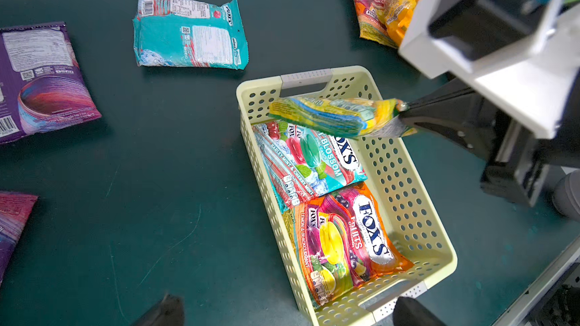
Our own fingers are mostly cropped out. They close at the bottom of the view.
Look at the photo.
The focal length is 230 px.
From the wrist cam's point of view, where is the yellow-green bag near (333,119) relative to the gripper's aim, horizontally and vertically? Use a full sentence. In its own frame, the gripper should go toward the yellow-green bag near (333,119) by 42 millimeters to the right and 42 millimeters up.
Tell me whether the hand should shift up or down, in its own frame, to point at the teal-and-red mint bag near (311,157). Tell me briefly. You'd move down.
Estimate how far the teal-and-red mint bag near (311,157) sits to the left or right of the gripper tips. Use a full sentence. The off-center distance of the teal-and-red mint bag near (311,157) from the gripper centerline is 35 millimeters to the right.
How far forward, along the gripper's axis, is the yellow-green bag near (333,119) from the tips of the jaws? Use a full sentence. Along where the gripper points, the separation between its tips and the yellow-green bag near (333,119) is 154 millimeters.
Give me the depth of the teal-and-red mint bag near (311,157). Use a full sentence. In camera coordinates, the teal-and-red mint bag near (311,157) has a depth of 341 millimeters.
